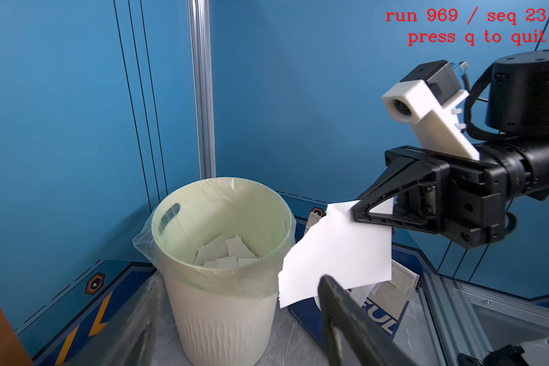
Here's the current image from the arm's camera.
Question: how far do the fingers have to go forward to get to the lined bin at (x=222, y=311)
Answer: 15.7 centimeters

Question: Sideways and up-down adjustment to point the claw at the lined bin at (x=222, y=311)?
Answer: left 3.0 centimeters / down 27.4 centimeters

